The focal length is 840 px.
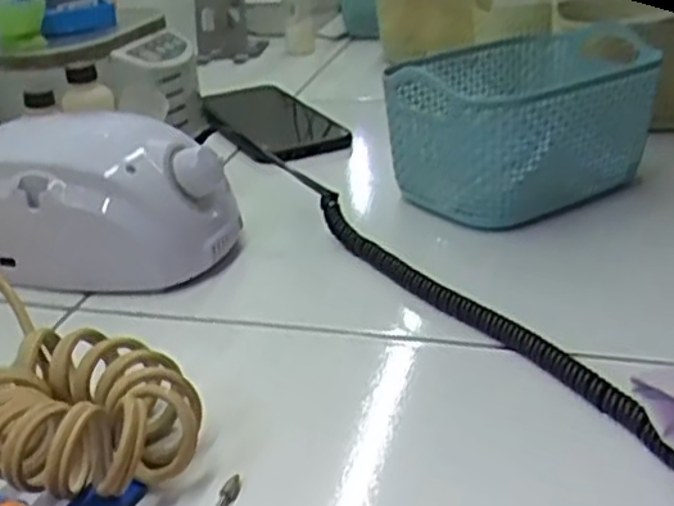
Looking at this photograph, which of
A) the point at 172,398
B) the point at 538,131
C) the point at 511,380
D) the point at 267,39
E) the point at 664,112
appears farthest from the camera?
the point at 267,39

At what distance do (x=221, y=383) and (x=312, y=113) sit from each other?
1.148 feet

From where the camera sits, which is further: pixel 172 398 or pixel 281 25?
pixel 281 25

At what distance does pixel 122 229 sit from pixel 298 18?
53.6 centimetres

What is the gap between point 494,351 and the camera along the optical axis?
389 mm

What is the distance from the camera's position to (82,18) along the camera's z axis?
0.652 m

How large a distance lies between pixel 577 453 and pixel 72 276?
275 mm

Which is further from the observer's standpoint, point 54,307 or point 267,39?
point 267,39

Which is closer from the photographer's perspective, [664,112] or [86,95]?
[86,95]

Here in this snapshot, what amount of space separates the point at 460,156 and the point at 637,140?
138 millimetres

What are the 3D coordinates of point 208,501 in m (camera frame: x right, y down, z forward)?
(-0.047, 0.092, 0.307)

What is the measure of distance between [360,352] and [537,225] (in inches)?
6.76

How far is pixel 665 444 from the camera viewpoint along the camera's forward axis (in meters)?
0.307

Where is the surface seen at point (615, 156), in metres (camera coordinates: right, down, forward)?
(0.173, -0.060, 0.528)

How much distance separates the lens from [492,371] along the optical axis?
0.382 meters

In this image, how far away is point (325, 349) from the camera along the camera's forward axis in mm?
402

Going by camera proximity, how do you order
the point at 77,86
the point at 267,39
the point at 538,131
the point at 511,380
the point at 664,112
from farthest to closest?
the point at 267,39 > the point at 664,112 > the point at 77,86 > the point at 538,131 > the point at 511,380

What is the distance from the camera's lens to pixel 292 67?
0.922 meters

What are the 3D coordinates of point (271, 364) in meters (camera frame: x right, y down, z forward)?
(-0.032, 0.055, 0.410)

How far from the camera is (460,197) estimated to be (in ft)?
1.628

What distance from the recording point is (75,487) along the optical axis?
0.302 m

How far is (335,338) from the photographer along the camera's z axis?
0.403m

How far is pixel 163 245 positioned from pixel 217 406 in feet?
0.299
